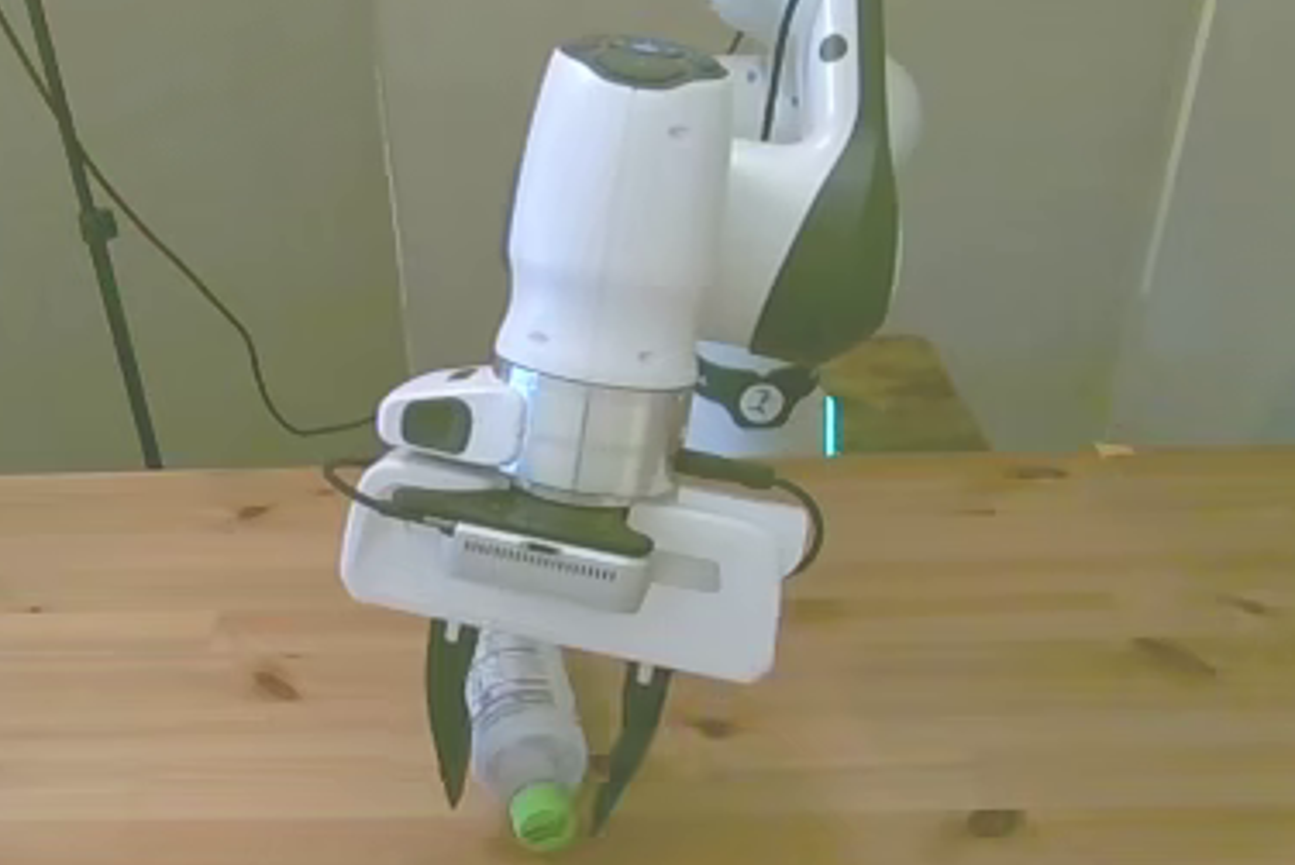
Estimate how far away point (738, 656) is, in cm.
59.1
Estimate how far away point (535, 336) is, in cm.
54.8
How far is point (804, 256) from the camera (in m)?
0.596
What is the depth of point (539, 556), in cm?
59.7
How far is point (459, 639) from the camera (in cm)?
62.5
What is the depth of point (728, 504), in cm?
58.3
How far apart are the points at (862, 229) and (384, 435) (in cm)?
22.7
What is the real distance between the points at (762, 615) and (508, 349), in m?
0.157
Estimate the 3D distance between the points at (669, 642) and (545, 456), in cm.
10.4
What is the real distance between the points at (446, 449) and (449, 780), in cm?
17.0
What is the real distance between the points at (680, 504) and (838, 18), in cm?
25.1
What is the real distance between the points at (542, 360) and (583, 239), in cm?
5.1
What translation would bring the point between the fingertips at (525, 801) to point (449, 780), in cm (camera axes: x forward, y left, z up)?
-0.8, 3.6, 1.1
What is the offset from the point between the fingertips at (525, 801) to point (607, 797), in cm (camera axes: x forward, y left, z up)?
-2.3, -3.9, 0.6
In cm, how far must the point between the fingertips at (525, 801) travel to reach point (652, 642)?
11.5
